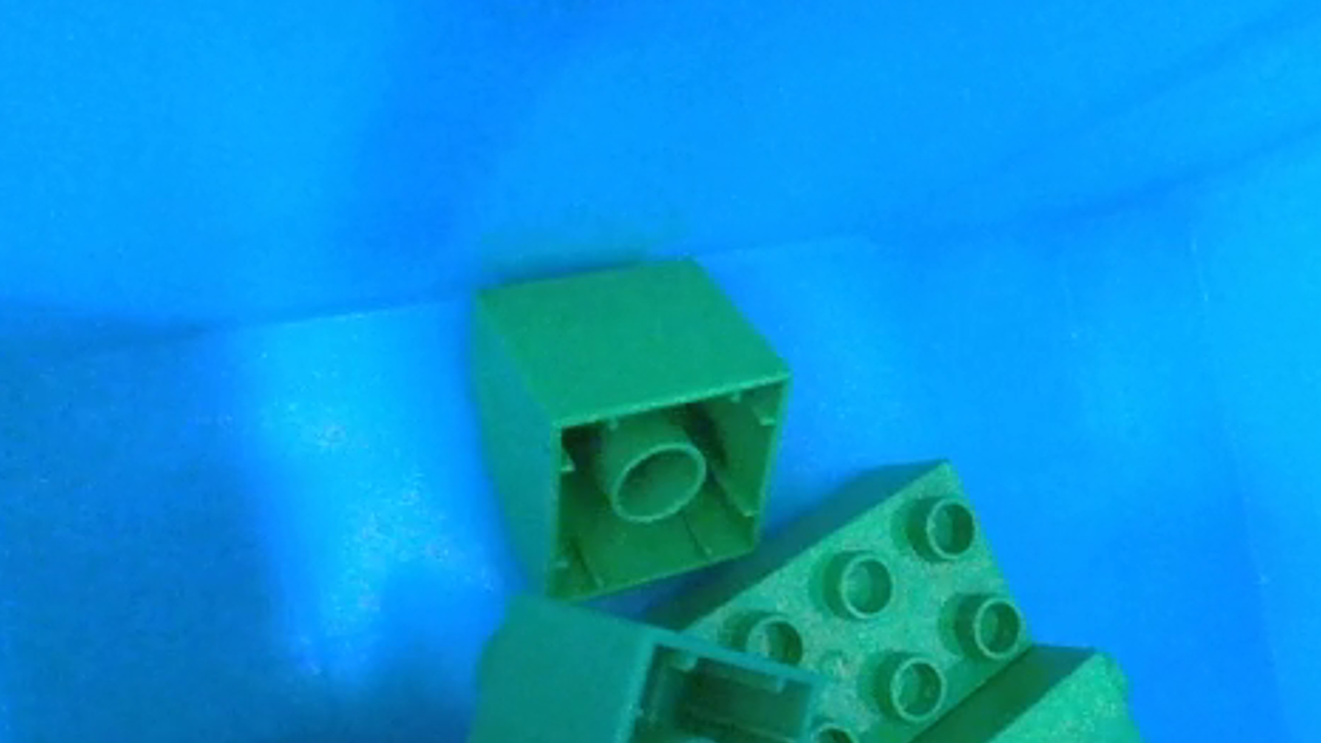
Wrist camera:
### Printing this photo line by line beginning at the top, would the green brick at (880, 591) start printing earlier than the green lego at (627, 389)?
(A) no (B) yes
A

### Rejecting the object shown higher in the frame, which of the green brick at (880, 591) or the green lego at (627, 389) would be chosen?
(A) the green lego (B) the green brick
B

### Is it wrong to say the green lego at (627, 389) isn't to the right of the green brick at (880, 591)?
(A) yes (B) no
B

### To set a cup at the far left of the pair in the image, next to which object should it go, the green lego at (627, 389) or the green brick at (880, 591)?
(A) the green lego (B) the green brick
A

